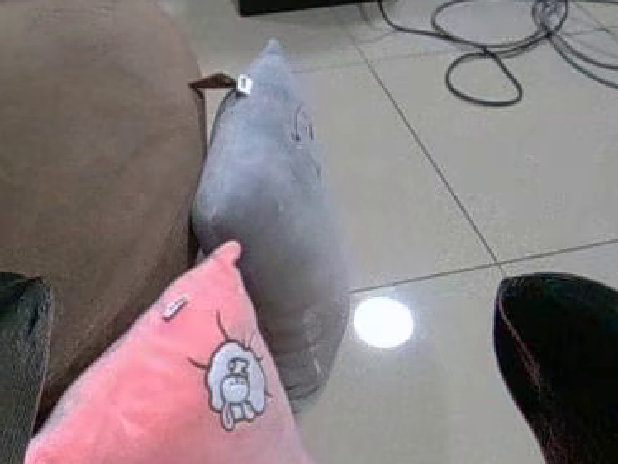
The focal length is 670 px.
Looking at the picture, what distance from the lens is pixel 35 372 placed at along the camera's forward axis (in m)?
0.09

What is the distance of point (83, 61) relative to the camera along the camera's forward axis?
68.8cm

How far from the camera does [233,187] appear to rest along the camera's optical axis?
625mm

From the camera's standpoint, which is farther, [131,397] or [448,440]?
[448,440]

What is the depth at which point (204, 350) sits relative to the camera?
542 mm

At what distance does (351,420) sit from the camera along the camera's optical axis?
0.87 metres

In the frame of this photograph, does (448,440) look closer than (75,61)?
No

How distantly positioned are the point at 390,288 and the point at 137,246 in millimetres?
522

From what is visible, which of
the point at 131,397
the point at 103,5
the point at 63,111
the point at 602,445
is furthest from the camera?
the point at 103,5

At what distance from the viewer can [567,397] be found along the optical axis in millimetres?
89

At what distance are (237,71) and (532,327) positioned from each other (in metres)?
1.31

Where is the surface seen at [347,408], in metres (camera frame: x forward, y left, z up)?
(0.881, -0.046, -0.228)

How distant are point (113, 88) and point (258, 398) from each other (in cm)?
34.0

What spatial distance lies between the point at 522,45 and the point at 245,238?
3.474 ft

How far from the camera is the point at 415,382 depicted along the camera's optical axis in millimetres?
917

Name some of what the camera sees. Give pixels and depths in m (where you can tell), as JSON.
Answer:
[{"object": "grey pillow", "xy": [265, 205], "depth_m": 0.643}, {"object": "tiled floor", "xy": [556, 198]}]

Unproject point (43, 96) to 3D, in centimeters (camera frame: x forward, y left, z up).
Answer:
(63.5, 26.0, 13.3)

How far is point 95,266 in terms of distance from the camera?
0.54 m
